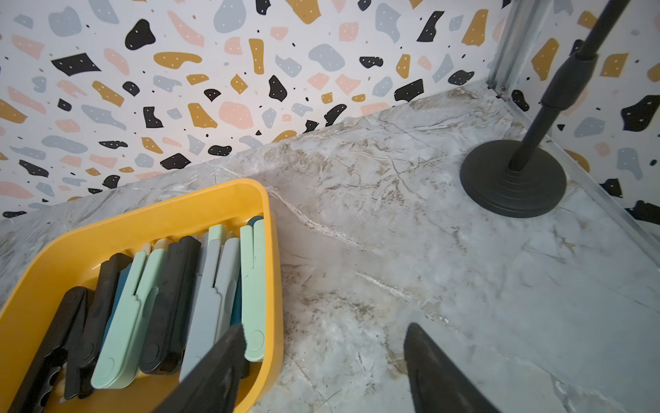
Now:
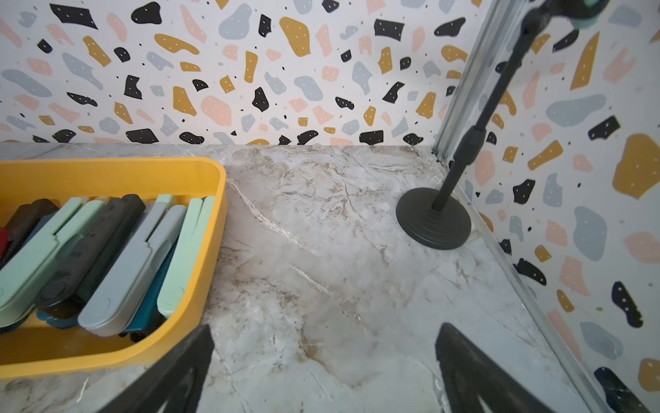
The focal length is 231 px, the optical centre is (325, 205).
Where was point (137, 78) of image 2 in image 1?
[153, 108]
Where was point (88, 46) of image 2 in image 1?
[100, 91]
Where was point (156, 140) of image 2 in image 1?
[188, 162]
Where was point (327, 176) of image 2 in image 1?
[369, 156]
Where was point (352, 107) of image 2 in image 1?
[381, 64]
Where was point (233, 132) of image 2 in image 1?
[257, 132]
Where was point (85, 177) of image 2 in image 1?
[141, 225]
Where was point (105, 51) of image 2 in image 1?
[115, 91]
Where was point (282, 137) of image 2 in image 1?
[308, 122]
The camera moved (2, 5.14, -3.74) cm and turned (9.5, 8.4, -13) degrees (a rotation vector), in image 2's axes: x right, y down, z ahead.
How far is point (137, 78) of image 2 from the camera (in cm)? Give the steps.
Same point in image 1: (153, 108)
Lens distortion: small, but non-square pixels can throw off triangulation
Depth by eye ≈ 41.8 cm
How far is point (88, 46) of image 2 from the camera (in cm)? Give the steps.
Same point in image 1: (100, 91)
Lens distortion: small, but non-square pixels can throw off triangulation
Depth by eye ≈ 38.0 cm
